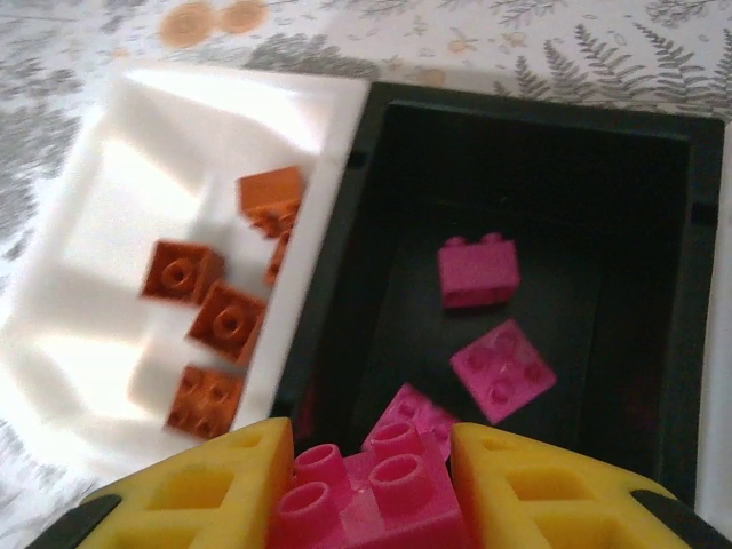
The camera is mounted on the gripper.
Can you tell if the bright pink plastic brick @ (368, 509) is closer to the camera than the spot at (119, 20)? Yes.
